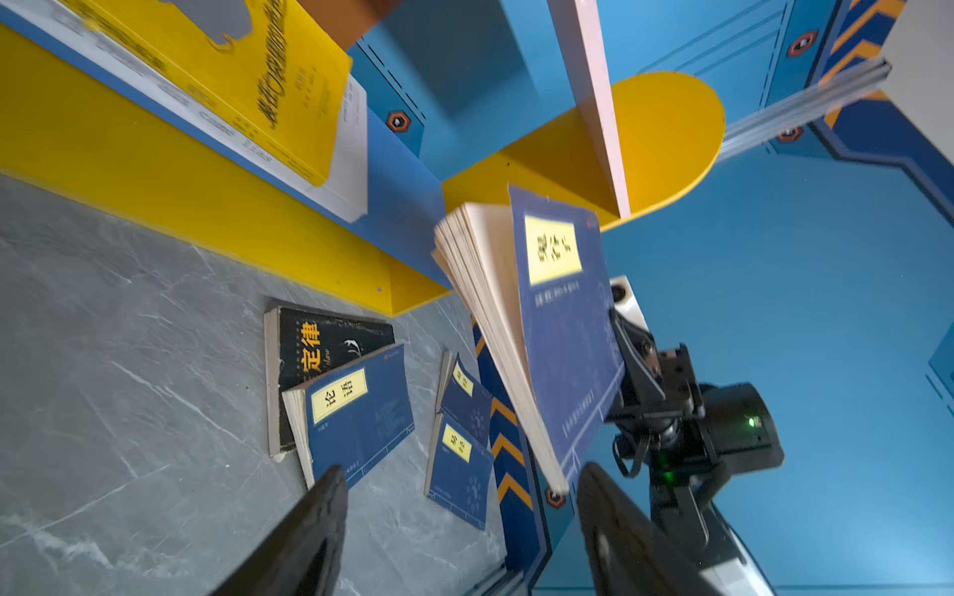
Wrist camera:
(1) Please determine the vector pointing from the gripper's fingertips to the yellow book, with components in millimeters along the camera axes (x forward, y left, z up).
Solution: (151, 159, 214)
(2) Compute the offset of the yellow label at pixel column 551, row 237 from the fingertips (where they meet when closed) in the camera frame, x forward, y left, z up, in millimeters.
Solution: (103, -52, 81)
